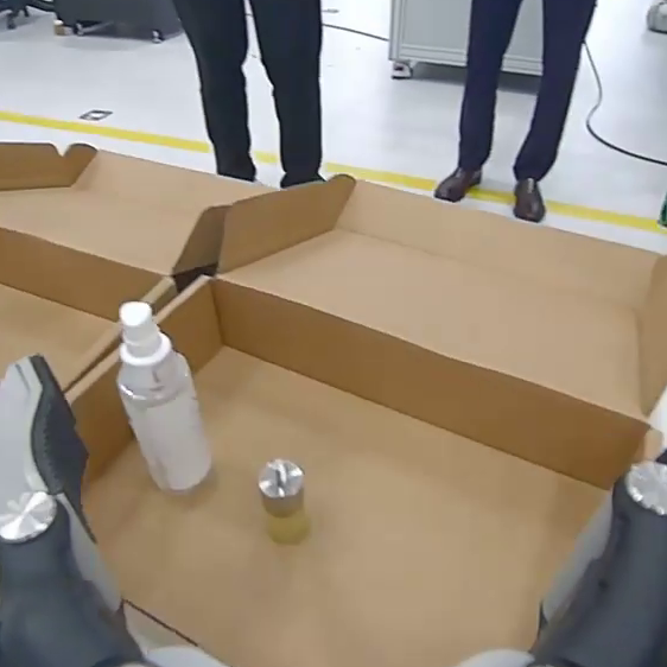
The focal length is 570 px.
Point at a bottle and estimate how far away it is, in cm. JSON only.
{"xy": [167, 414], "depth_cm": 31.6}
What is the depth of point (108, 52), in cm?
310.8
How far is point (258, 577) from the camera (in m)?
0.324
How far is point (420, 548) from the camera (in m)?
0.340
